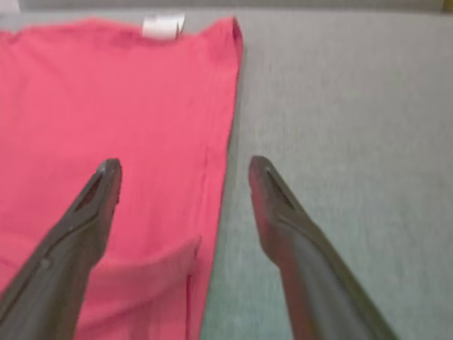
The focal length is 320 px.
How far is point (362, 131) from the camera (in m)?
0.193
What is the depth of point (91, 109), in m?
0.217
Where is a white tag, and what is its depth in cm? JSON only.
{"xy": [163, 27], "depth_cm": 24.3}
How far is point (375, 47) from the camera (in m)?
0.234
